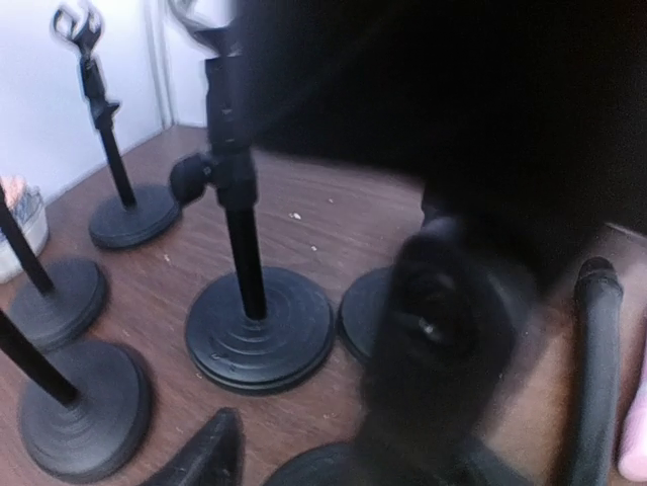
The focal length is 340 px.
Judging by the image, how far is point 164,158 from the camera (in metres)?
0.48

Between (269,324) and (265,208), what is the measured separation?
0.567 ft

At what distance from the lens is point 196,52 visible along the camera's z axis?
0.52 metres

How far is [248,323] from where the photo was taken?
23.4 centimetres

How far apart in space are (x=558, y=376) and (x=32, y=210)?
55.0 centimetres

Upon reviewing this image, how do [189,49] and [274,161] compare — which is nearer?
[274,161]

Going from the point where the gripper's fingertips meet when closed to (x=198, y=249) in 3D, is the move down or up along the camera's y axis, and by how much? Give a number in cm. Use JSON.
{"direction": "up", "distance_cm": 4.6}

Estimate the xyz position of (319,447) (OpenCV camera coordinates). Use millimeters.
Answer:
(-5, 124, 181)

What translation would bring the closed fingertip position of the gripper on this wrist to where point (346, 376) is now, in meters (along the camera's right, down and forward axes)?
(0.011, 0.039, 0.132)

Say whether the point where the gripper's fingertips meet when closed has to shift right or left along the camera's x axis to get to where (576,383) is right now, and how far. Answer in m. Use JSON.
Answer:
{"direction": "right", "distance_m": 0.186}

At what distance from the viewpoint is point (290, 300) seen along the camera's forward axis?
0.25 m

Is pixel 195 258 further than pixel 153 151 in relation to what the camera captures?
No

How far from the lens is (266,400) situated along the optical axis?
20.7 cm

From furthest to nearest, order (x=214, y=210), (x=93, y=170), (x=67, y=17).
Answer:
1. (x=93, y=170)
2. (x=214, y=210)
3. (x=67, y=17)

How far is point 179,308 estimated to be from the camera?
262 mm

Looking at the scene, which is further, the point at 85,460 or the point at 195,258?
the point at 195,258

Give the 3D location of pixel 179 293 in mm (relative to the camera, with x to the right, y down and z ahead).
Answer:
(-129, 45, 276)

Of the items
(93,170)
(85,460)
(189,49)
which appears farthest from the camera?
(189,49)

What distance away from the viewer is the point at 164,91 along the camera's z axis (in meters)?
0.58

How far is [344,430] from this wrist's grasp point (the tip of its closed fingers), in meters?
0.12

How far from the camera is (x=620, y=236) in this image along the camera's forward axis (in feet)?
1.19

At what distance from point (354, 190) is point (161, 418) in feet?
1.04

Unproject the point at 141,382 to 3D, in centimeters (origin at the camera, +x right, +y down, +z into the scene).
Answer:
(-12.7, 9.6, 19.5)

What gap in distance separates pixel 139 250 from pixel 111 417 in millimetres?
187

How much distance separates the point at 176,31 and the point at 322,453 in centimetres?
66.5

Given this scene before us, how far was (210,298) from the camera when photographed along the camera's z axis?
0.25 metres

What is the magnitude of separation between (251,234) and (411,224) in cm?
21.8
